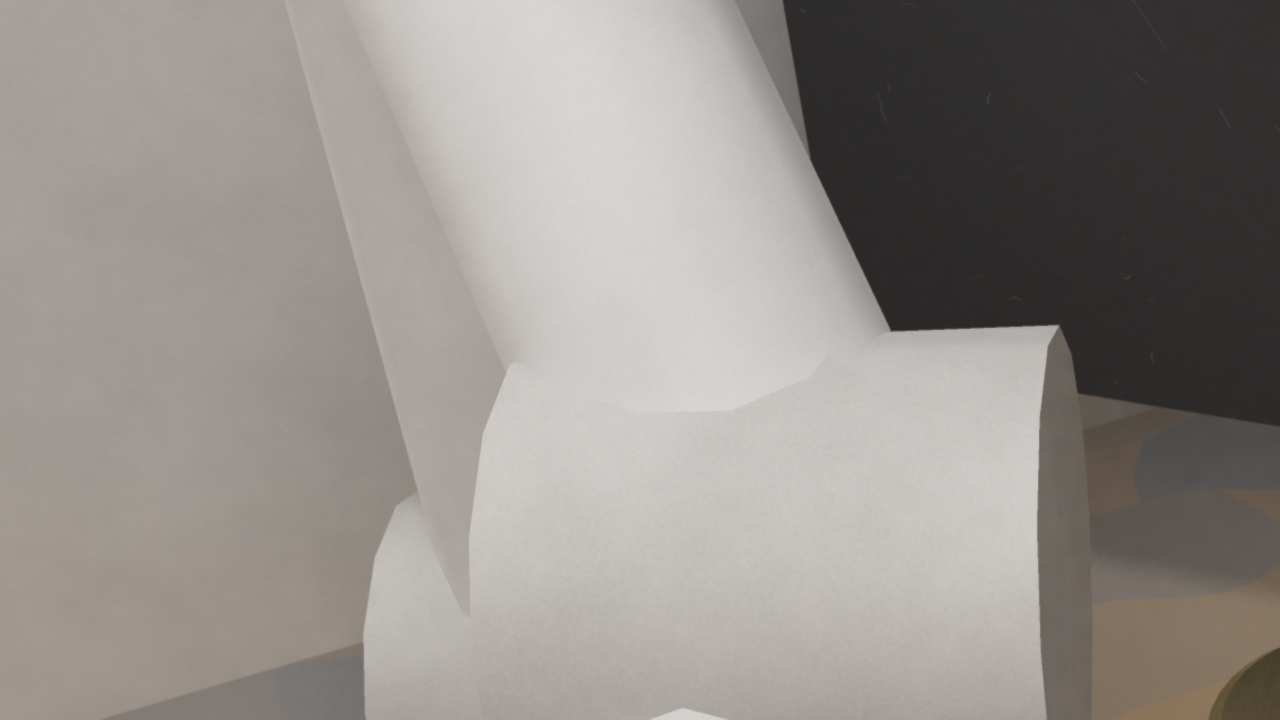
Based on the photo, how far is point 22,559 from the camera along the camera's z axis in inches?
33.89

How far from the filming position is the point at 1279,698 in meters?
0.66

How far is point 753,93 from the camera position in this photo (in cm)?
52.8

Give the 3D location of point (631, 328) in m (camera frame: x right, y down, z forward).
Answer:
(-0.002, -0.006, 0.505)

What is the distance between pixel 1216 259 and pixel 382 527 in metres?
0.30

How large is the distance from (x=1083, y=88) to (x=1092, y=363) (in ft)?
0.33

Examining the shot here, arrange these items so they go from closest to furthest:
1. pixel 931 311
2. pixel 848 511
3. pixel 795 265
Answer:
pixel 848 511
pixel 795 265
pixel 931 311

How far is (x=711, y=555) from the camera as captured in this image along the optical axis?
1.586 feet

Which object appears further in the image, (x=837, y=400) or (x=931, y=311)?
(x=931, y=311)

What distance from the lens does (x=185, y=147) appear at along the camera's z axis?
0.79 meters

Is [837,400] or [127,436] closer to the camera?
[837,400]

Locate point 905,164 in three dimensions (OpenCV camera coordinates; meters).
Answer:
(0.080, -0.059, 0.778)

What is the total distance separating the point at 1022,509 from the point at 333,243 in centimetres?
39.4

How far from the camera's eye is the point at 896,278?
808 millimetres

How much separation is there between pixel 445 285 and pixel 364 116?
0.05 m

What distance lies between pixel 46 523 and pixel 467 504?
9.34 inches

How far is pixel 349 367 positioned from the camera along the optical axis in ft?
2.78

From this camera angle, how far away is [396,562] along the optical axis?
2.353ft

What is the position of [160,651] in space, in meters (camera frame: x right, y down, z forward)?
(-0.166, 0.101, 0.894)

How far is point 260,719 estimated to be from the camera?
2.915 feet

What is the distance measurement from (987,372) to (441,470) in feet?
0.71

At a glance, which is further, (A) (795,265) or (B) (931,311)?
(B) (931,311)

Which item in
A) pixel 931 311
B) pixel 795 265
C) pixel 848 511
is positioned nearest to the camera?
pixel 848 511
